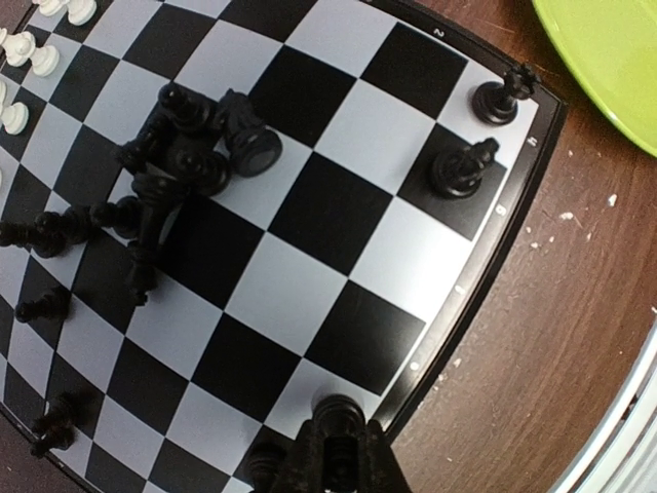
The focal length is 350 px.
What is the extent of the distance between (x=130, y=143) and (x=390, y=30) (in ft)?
0.339

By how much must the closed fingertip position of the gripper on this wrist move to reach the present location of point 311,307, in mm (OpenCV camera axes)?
(-10, -36, 21)

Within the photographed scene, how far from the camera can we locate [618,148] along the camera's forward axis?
129 millimetres

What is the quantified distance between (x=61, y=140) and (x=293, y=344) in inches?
5.22

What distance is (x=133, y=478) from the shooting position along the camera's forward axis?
0.387 feet

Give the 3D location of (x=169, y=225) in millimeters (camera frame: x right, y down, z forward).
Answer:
(-60, -11, 113)

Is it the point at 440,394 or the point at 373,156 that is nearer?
the point at 373,156

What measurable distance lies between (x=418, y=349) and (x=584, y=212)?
101 millimetres

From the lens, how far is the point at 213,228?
0.113 meters

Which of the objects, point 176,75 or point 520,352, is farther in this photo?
point 520,352

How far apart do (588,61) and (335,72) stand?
13.0cm

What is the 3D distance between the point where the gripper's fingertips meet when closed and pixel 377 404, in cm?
2.6

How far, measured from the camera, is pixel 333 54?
111mm

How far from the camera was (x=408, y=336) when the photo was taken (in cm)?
11.5

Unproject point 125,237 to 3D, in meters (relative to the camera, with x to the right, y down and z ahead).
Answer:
(-0.076, -0.007, 0.109)

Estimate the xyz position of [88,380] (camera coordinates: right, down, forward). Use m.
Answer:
(-0.107, 0.053, 0.116)

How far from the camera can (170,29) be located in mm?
110

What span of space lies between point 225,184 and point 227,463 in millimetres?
107

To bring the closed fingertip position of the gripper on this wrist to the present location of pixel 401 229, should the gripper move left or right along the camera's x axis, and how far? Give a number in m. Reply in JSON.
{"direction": "right", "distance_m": 0.020}

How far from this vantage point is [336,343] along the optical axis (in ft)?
0.377

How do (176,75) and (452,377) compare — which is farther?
(452,377)

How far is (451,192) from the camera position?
0.107m

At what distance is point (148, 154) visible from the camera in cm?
10.9

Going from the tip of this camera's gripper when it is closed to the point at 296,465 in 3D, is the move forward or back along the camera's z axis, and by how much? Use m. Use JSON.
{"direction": "back", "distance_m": 0.025}

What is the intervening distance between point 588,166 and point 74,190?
0.746 feet
